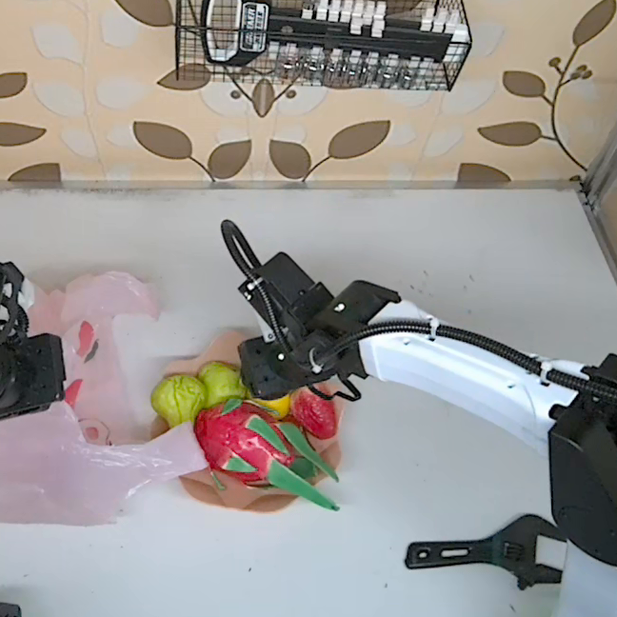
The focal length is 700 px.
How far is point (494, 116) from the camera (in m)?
1.16
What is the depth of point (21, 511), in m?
0.78
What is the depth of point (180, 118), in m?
1.15
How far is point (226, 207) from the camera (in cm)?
120.8
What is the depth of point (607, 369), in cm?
50.7
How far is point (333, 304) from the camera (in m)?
0.66
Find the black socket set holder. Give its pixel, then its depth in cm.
(346, 40), 85.4 cm
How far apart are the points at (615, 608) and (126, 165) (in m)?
0.93
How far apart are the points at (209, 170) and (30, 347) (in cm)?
66.6
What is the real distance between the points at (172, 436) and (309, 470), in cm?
17.8
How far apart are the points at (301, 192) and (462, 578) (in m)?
0.66
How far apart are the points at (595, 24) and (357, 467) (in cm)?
72.1
